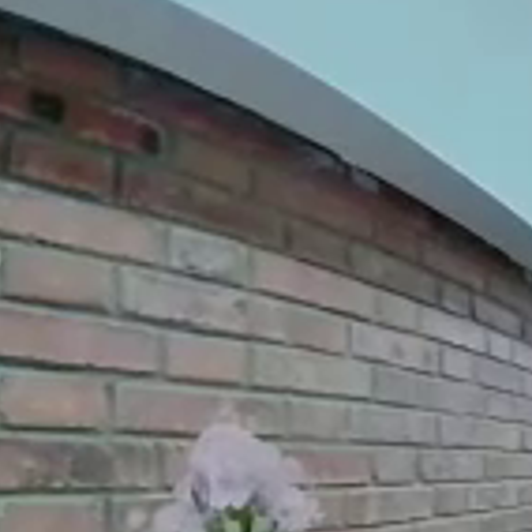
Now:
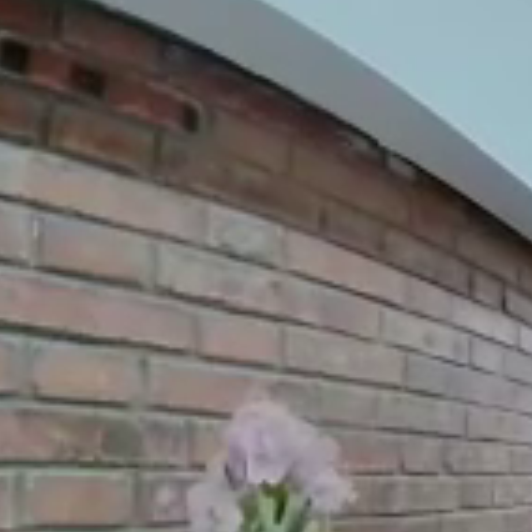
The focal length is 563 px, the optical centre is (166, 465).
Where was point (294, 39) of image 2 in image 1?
[251, 60]
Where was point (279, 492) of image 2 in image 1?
[244, 515]
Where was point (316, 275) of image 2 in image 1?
[282, 292]
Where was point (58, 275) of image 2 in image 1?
[21, 303]
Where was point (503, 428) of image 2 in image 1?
[476, 435]
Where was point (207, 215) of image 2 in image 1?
[170, 237]
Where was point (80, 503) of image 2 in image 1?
[51, 530]
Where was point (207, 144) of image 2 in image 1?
[168, 166]
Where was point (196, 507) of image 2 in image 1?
[164, 531]
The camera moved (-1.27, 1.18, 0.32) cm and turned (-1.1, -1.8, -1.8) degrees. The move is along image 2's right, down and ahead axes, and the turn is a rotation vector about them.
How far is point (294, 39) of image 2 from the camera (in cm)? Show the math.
Same point in image 1: (251, 60)
Lens distortion: too large to triangulate
Depth by eye ≈ 45.6 cm
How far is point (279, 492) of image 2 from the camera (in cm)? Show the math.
Same point in image 1: (244, 515)
Lens distortion: small
With the camera's turn undone = (244, 515) rotated by (1.1, 1.8, 1.8) degrees = (261, 507)
Shift in x = 261 − 279 = -18 px
Pixels from centre = 261 − 166 = 95 px
Depth = (focal length × move right − pixels from centre × move ahead) / shift = (563 × (-1.27) − 95 × 0.32) / (-18) = (-715.01 − 30.4) / (-18) = -745.41 / (-18) = 41.4 cm
